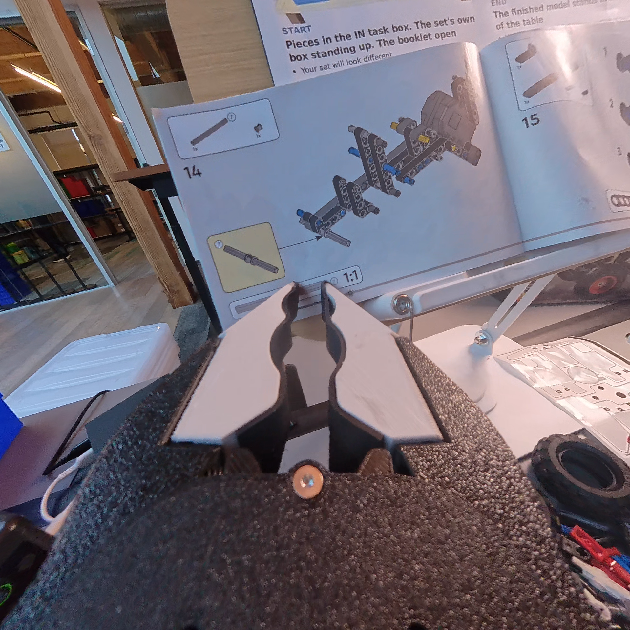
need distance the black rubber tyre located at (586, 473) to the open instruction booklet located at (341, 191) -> 10.7 inches
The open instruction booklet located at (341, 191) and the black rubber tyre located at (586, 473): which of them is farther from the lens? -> the black rubber tyre
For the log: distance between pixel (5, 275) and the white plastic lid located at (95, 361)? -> 157.3 inches
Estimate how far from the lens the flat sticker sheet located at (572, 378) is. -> 10.6 inches
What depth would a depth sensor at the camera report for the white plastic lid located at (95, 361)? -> 37.7 inches
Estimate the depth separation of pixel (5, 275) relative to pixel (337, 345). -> 127.7 inches
